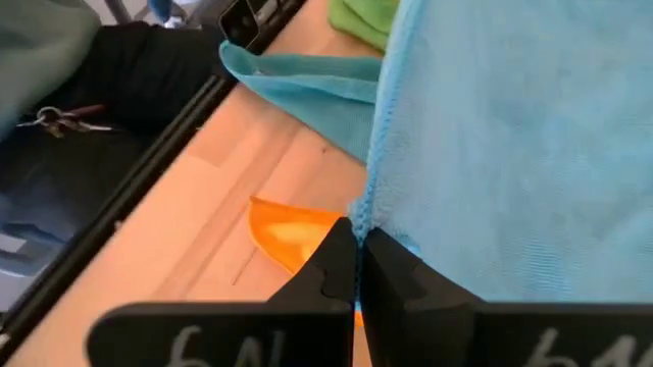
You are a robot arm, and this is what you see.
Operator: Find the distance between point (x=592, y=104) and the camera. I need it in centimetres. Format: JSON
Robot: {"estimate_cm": 24.3}
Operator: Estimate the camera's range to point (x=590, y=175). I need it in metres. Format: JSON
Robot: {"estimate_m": 0.223}
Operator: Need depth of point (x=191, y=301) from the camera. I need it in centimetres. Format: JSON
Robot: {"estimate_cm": 25.0}
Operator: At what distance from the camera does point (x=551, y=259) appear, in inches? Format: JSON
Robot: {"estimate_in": 8.1}
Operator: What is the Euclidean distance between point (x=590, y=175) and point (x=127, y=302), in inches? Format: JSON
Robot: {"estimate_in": 13.8}
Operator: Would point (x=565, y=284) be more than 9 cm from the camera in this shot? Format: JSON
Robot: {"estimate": true}
